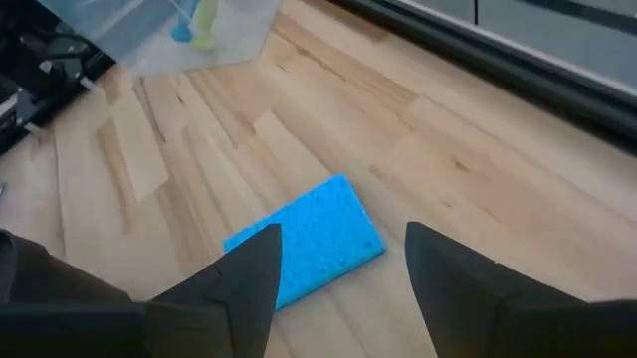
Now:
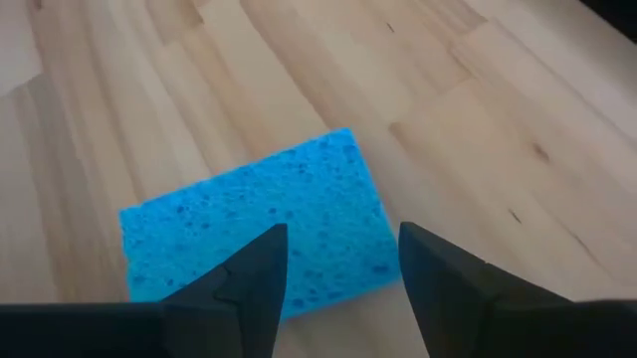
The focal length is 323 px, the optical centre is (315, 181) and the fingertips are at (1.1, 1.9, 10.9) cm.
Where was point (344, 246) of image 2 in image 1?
[346, 236]
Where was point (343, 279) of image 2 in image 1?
[347, 254]
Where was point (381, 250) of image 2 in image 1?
[367, 234]
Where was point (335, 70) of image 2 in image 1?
[333, 142]
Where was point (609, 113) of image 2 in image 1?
[501, 137]
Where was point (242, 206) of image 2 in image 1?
[288, 226]
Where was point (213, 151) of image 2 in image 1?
[268, 201]
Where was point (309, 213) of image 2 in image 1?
[324, 222]
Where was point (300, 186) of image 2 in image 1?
[318, 208]
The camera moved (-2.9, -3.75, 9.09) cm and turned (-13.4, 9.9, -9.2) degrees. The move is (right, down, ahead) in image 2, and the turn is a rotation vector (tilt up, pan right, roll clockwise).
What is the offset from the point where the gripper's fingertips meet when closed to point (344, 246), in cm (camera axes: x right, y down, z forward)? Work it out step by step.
Match in image 1: (346, 236)
Lens distortion: small
Without the rotation = (346, 236) rotated by (13.4, -9.9, 9.2) degrees = (287, 160)
Shift in y = 160 - 246 = -86 px
Pixels from centre = 160 - 181 = -21 px
Depth = (focal length * move down - pixels from centre * move ahead) / shift = (323 * (-3.75) - (-21) * 9.09) / (-86) = (-1211.25 - (-190.89)) / (-86) = -1020.36 / (-86) = 11.9 cm
Right of the camera = (x - centre x) * depth / focal length = (344 - 315) * 11.9 / 323 = 1.1 cm
Down from the camera = (y - centre y) * depth / focal length = (246 - 181) * 11.9 / 323 = 2.4 cm
Offset = (right, down, depth) - fingertips = (1.1, 2.4, 11.9) - (1.1, 1.9, 10.9) = (0.0, 0.5, 1.0) cm
Between the fingers? maybe
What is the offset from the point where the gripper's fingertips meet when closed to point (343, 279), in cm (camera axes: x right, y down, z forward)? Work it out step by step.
Match in image 1: (347, 254)
Lens distortion: small
Without the rotation = (347, 254) rotated by (13.4, -9.9, 9.2) degrees = (285, 177)
Shift in y = 177 - 279 = -102 px
Pixels from centre = 177 - 181 = -4 px
Depth = (focal length * move down - pixels from centre * move ahead) / shift = (323 * (-3.75) - (-4) * 9.09) / (-102) = (-1211.25 - (-36.36)) / (-102) = -1174.89 / (-102) = 11.5 cm
Right of the camera = (x - centre x) * depth / focal length = (343 - 315) * 11.5 / 323 = 1.0 cm
Down from the camera = (y - centre y) * depth / focal length = (279 - 181) * 11.5 / 323 = 3.5 cm
Offset = (right, down, depth) - fingertips = (1.0, 3.5, 11.5) - (1.1, 1.9, 10.9) = (-0.1, 1.6, 0.6) cm
Between the fingers? maybe
